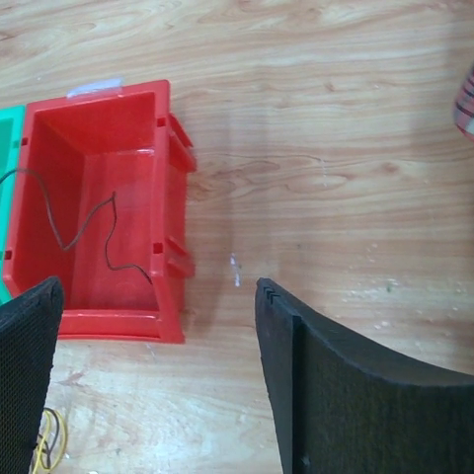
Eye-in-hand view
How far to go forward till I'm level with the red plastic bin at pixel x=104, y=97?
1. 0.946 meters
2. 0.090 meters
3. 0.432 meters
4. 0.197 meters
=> 4
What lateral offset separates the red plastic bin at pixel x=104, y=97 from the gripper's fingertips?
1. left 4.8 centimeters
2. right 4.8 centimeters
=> 1
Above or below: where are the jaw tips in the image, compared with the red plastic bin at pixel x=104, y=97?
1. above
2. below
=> 2
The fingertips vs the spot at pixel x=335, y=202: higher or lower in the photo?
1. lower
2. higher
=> 1
